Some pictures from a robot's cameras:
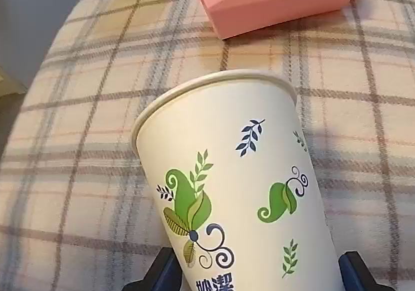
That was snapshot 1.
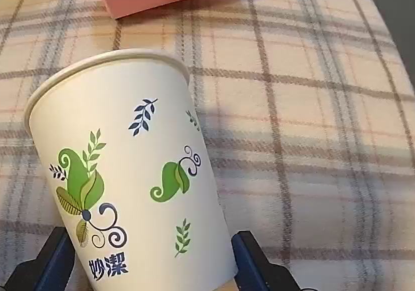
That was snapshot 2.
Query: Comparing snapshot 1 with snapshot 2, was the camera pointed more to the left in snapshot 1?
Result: yes
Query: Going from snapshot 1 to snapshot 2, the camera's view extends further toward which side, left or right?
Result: right
